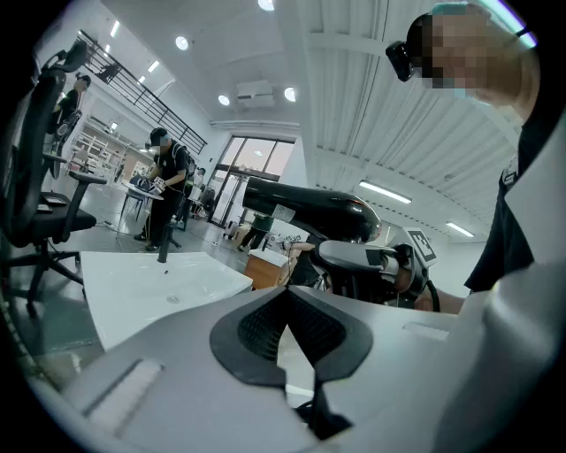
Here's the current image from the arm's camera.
Which one is closer up, pixel (342, 203) or pixel (250, 282)?
pixel (342, 203)
Depth of pixel (369, 136) from the viewer (meters)? Digits only.
1.55
which is nearer, pixel (262, 131) or pixel (271, 264)
pixel (271, 264)
Work out how far pixel (200, 116) is from the camera's viewpoint. I need it in meters. Digits only.
4.05
Tell me the distance from the camera to pixel (218, 252). I need it in meters. Digits only.
2.37
